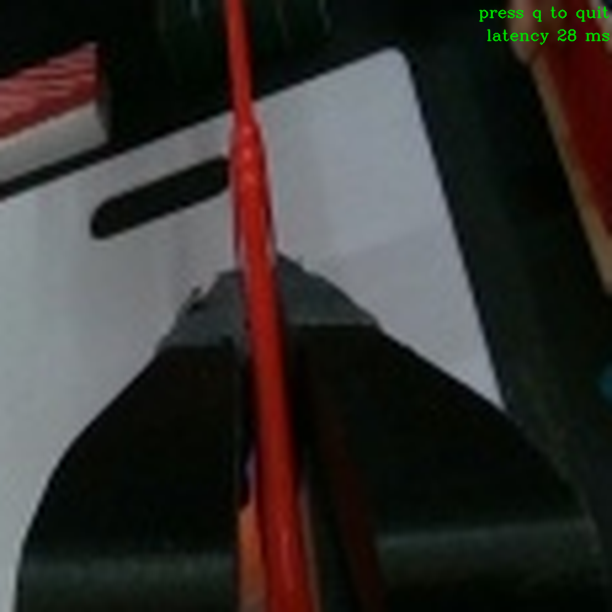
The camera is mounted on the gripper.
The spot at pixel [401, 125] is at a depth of 44.5 cm.
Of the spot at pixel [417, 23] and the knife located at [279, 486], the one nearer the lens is the knife located at [279, 486].
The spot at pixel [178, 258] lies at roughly 44.0 cm from the camera.
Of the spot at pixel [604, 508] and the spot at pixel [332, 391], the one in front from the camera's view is the spot at pixel [332, 391].
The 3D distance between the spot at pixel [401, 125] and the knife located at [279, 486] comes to 35.8 cm.
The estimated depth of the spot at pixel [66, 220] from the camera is 47.5 cm.
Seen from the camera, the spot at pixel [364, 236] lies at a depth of 41.6 cm.
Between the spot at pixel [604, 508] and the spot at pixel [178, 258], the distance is 22.3 cm.
